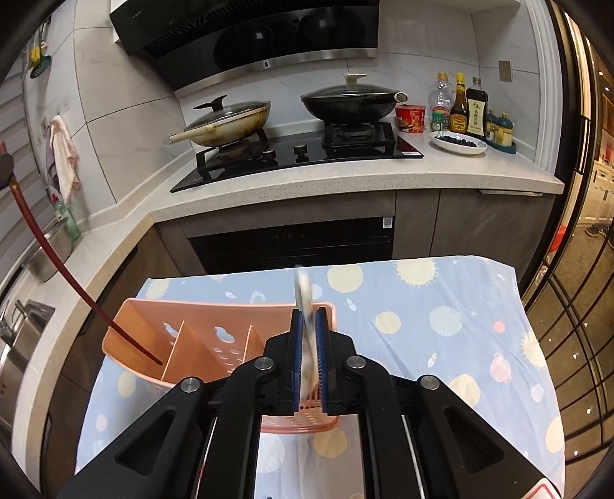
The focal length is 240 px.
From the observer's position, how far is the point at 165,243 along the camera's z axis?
2.149 ft

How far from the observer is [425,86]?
0.750 meters

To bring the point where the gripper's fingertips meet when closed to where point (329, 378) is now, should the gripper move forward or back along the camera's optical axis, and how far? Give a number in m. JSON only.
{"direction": "back", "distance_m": 0.055}

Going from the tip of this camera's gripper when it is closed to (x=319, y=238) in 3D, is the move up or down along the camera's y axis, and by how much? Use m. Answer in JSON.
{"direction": "up", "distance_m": 0.088}

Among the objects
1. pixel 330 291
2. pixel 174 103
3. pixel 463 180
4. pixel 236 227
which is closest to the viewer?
pixel 330 291

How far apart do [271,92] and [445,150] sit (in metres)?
0.734

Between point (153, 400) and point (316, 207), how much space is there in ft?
1.675

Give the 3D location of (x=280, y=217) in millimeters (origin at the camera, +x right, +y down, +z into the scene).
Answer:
(-70, -102, 586)

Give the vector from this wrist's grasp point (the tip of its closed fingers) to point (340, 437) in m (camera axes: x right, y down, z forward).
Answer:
(0.031, 0.142, 0.058)

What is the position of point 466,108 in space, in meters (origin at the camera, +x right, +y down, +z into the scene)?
(0.591, -0.559, 0.607)

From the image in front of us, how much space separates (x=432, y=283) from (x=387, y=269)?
0.071m

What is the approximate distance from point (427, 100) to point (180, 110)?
3.755 feet

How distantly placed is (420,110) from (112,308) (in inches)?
46.15

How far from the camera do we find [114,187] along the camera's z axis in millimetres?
547

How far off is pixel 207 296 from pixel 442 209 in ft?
1.874

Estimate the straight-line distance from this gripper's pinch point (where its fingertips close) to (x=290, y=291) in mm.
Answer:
207

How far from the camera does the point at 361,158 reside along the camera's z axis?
1.861ft

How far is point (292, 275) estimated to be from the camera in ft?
1.195

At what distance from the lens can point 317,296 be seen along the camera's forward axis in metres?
0.325

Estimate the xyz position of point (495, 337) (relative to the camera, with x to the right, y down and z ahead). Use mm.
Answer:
(247, 104, 228)

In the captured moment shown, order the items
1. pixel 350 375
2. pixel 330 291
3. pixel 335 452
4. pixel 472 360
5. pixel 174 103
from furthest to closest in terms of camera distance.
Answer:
pixel 174 103, pixel 330 291, pixel 472 360, pixel 335 452, pixel 350 375

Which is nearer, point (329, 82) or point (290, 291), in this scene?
point (290, 291)

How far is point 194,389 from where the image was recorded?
0.062 metres

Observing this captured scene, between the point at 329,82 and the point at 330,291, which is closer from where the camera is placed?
the point at 330,291

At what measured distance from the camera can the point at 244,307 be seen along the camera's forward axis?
6.09 inches

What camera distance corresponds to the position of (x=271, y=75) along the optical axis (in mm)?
780
